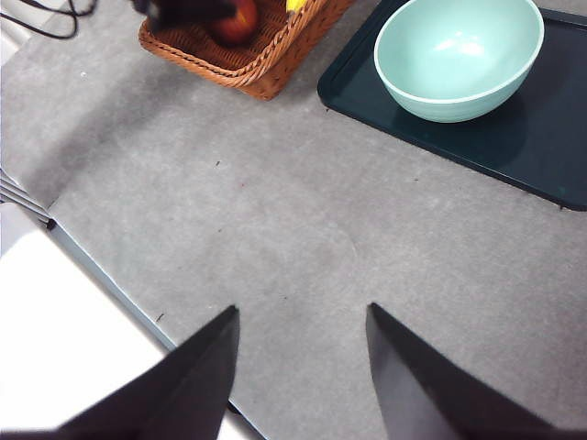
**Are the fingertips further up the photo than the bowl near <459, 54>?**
no

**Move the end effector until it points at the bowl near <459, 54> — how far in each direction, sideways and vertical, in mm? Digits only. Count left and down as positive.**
(-140, -75)

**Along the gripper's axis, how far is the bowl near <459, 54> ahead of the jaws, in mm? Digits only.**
292

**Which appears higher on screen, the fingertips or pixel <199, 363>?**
the fingertips

